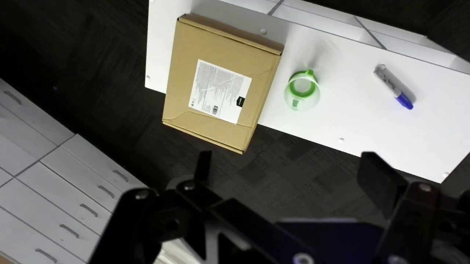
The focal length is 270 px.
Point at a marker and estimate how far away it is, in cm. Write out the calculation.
Location: (395, 89)
Endpoints: (377, 65), (412, 107)
Apparent size = √((412 - 377)² + (107 - 65)²) = 55 px
Real size ≈ 13.3 cm
Distance from the camera = focal length · real size / apparent size = 270 · 13.3 / 55 = 65.3 cm
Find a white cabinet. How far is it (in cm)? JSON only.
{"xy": [349, 114], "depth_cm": 72.5}
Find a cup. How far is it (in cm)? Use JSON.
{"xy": [302, 97], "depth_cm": 72.1}
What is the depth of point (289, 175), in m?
1.666
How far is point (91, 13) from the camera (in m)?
1.413
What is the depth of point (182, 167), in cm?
185.1
